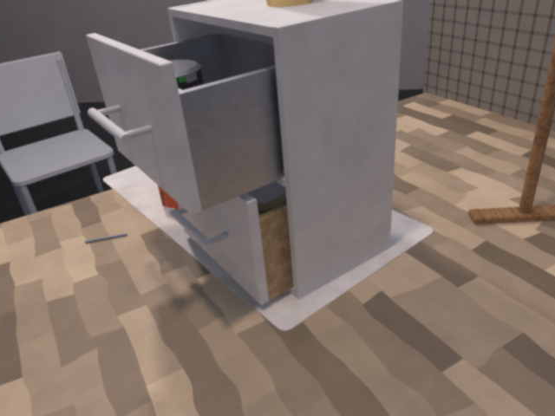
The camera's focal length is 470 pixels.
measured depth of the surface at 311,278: 61.2 cm.
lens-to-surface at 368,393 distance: 48.7 cm.
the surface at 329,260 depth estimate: 62.0 cm.
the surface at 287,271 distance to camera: 60.2 cm.
